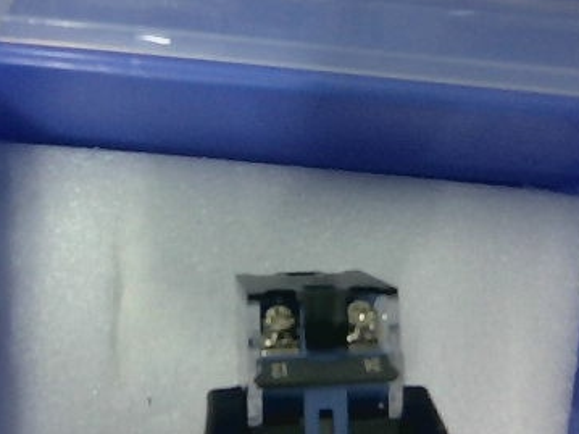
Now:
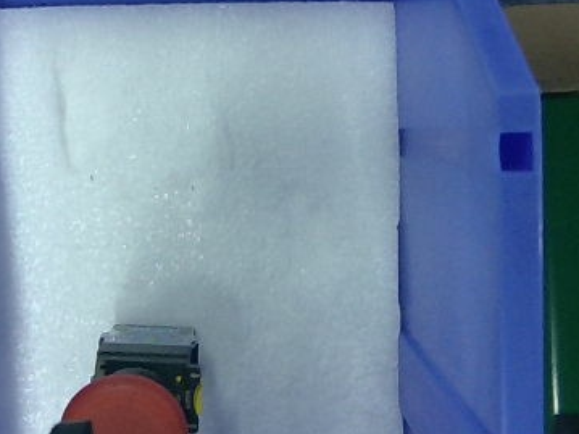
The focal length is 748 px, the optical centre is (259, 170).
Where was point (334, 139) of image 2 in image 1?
[492, 378]
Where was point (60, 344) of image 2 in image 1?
out of view
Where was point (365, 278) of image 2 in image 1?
out of view
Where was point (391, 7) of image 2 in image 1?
out of view
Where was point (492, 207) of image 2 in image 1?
out of view
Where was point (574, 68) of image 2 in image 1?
out of view
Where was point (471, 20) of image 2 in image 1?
out of view
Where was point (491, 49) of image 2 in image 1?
out of view
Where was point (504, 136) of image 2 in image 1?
out of view
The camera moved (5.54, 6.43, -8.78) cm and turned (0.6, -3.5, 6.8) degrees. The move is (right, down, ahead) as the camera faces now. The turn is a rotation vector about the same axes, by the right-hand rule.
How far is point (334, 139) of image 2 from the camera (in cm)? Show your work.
Match in image 1: (492, 378)
Lens distortion: small
Without the rotation = (492, 378) rotated by (-0.6, 3.5, -6.8) degrees = (568, 359)
Parallax in x = 568 − 334 = 234 px
Pixels from centre = 568 − 259 = 309 px
Depth = (focal length × move right − pixels from centre × move ahead) ÷ parallax = (748 × 5.54 − 309 × (-8.78)) ÷ 234 = (4143.92 − (-2713.02)) ÷ 234 = 6856.94 ÷ 234 = 29.3 cm
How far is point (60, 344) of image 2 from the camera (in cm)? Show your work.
Match in image 1: out of view, so can't triangulate
Depth ≈ 29.5 cm
